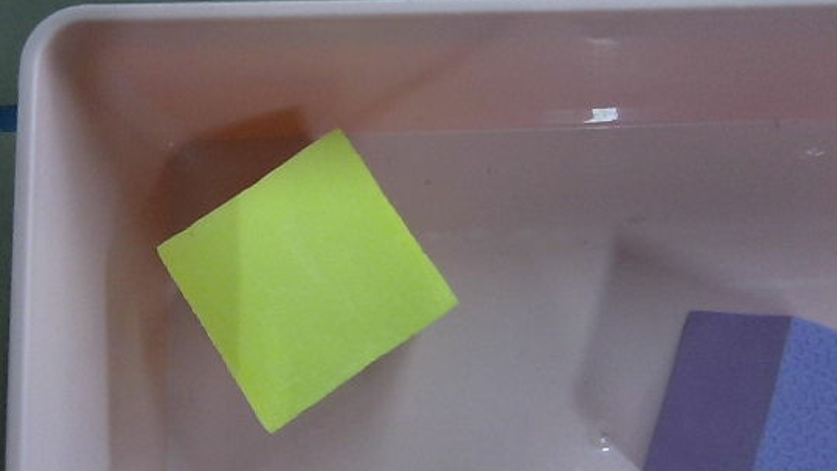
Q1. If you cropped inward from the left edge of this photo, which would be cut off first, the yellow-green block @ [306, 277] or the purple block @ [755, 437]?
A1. the yellow-green block

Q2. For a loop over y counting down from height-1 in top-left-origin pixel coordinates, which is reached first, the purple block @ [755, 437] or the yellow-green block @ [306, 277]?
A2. the purple block

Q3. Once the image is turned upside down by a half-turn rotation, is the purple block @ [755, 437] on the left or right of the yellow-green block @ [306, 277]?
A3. left

